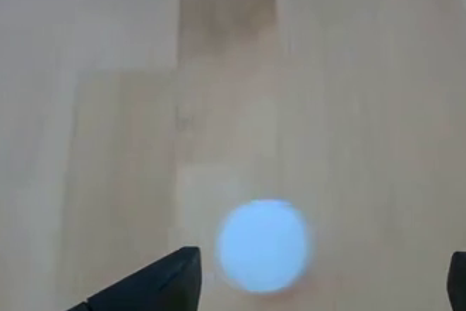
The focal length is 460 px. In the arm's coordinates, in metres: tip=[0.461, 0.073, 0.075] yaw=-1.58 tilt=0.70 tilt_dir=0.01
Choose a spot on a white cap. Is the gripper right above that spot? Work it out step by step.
White cap: at (263, 245)
Going straight down, the gripper lands at: (315, 307)
Error right in the image ≈ -0.016 m
Error up in the image ≈ 0.010 m
Image right, in the arm's axes = (cos(yaw), sin(yaw)) = (cos(-1.58), sin(-1.58)) = (-0.009, -1.000)
Image up, in the arm's axes = (-sin(yaw), cos(yaw)) = (1.000, -0.009)
Move = error right × image right + error up × image up = -0.016 × (-0.009, -1.000) + 0.010 × (1.000, -0.009) = (0.010, 0.016) m
Goal = tip + move = (0.461, 0.073) + (0.010, 0.016) = (0.471, 0.089) m
Length of the move = √(0.010² + 0.016²) = 0.019 m
Lined up (within 0.02 m)? 0.019 < 0.02, so yes
